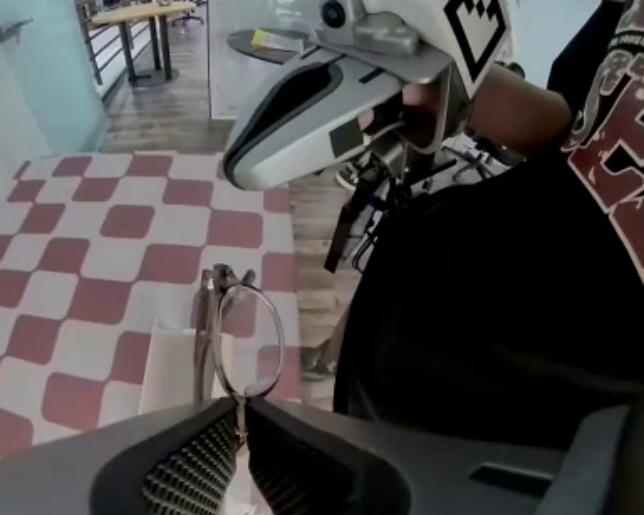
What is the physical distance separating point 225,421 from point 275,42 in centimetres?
158.5

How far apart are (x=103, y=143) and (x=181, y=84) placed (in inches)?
46.64

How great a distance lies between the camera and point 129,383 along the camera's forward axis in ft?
0.703

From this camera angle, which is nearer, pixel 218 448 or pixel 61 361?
pixel 218 448

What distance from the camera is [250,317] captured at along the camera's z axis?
0.312 meters

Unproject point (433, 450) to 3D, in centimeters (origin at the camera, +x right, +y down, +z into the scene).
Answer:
(3.4, 5.0, 6.0)

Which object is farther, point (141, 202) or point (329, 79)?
point (141, 202)

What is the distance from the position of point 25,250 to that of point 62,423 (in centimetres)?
29.1

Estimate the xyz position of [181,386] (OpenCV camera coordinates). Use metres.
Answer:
(-0.139, 0.137, 0.215)

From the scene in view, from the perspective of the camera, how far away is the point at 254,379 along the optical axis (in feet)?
0.897

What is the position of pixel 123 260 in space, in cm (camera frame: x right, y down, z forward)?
(-27.9, 0.1, 28.5)

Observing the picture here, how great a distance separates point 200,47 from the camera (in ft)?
9.032

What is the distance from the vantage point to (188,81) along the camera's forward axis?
6.976 feet

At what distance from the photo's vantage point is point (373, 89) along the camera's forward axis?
126 millimetres

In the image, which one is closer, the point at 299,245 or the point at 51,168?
the point at 51,168

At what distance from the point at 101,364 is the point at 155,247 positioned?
0.184 metres

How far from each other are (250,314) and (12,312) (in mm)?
361

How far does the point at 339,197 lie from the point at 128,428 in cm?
175.4

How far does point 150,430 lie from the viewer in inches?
2.19

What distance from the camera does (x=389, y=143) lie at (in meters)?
0.185

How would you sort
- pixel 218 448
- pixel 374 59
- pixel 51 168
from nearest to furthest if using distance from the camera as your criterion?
1. pixel 218 448
2. pixel 374 59
3. pixel 51 168

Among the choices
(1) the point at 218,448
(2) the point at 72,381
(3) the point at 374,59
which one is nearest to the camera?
(1) the point at 218,448

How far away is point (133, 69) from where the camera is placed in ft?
5.985
